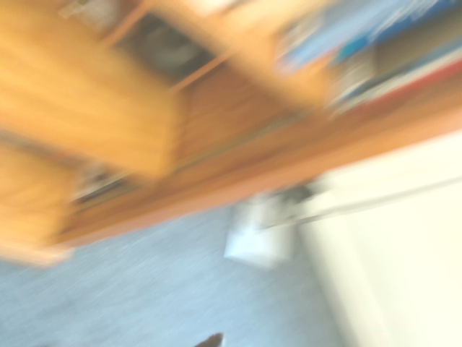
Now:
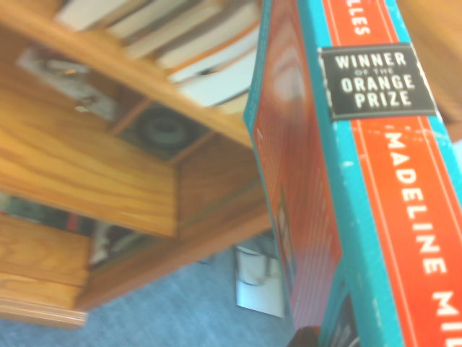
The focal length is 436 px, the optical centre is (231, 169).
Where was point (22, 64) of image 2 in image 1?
out of view
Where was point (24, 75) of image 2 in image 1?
out of view
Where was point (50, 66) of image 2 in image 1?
out of view
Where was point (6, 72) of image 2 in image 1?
out of view
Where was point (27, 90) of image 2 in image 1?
out of view
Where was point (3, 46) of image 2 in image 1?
out of view
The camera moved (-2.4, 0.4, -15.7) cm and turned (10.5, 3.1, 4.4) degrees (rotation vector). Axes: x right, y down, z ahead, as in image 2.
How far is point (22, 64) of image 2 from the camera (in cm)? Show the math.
In image 1: out of view, so can't triangulate
Estimated depth ≈ 73.1 cm
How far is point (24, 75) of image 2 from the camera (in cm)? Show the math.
In image 1: out of view, so can't triangulate
Estimated depth ≈ 74.2 cm
